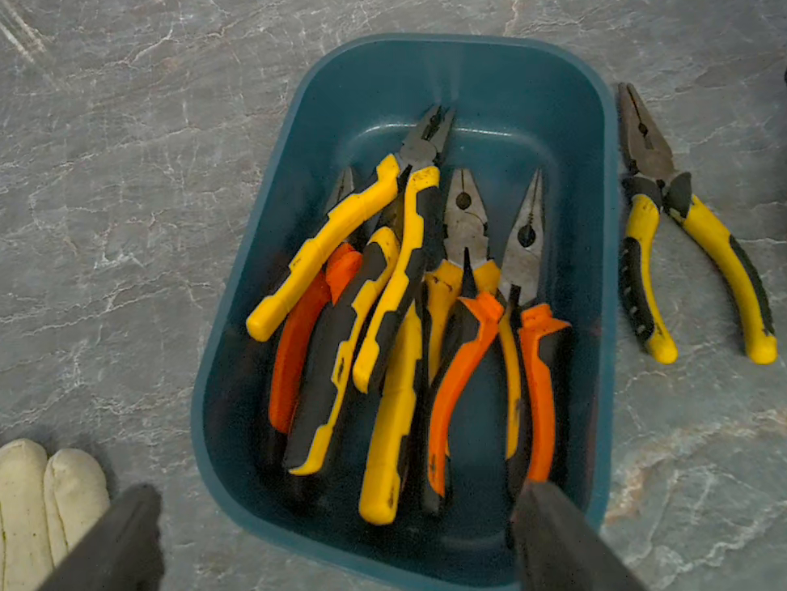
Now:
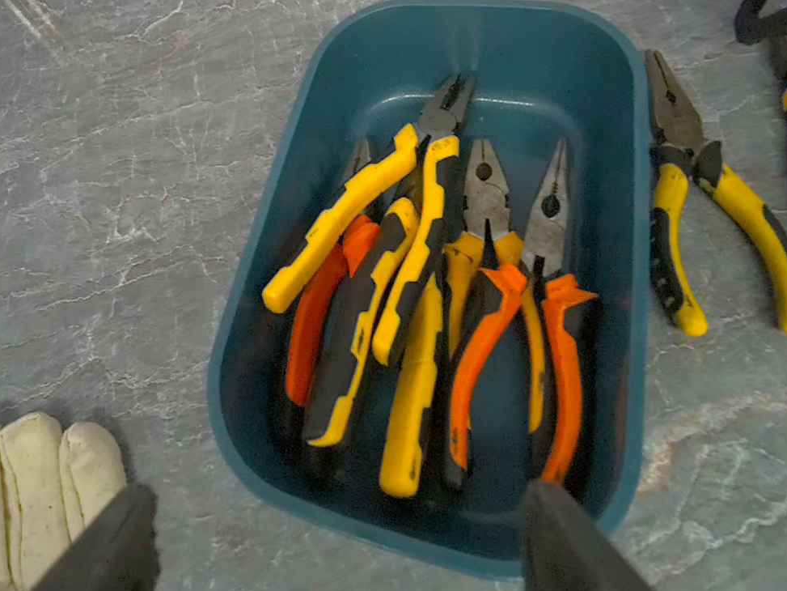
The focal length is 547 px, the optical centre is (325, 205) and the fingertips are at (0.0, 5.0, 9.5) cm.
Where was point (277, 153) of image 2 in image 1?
[264, 180]
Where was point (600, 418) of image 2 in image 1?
[573, 444]
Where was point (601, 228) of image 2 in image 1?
[575, 258]
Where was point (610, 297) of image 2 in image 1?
[583, 325]
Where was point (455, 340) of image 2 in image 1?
[434, 368]
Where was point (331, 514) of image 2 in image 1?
[311, 542]
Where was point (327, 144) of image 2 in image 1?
[311, 173]
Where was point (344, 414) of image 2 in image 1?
[324, 441]
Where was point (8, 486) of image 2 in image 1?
out of view
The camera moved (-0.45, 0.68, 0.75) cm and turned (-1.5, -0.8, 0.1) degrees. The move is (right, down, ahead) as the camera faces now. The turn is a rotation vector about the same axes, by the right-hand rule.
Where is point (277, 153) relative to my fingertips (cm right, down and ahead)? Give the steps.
Same point in image 1: (264, 180)
Lens distortion: small, but non-square pixels can throw off triangulation
Depth by eye ≈ 27.7 cm
Right of the camera = (x - centre x) * depth / focal length = (277 - 325) * 27.7 / 547 = -2.4 cm
Down from the camera = (y - centre y) * depth / focal length = (153 - 205) * 27.7 / 547 = -2.6 cm
Offset = (right, down, depth) - fingertips = (-2.4, -2.6, 27.7) - (0.0, 5.0, 9.5) = (-2.4, -7.6, 18.2) cm
Between the fingers? no
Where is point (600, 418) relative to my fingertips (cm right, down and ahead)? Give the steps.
Same point in image 1: (573, 444)
Lens distortion: small
With the camera's turn undone = (573, 444) rotated by (1.5, 0.8, -0.1) degrees = (580, 428)
Disparity in x = 580 - 600 = -20 px
Pixels from centre = 580 - 325 = 255 px
Depth = (focal length * move right - pixels from centre * move ahead) / disparity = (547 * (-0.45) - 255 * 0.75) / (-20) = (-246.15 - 191.25) / (-20) = -437.4 / (-20) = 21.9 cm
Right of the camera ≈ 11.0 cm
Down from the camera ≈ 8.0 cm
Offset = (right, down, depth) - fingertips = (11.0, 8.0, 21.9) - (0.0, 5.0, 9.5) = (11.0, 3.0, 12.4) cm
Between the fingers? no
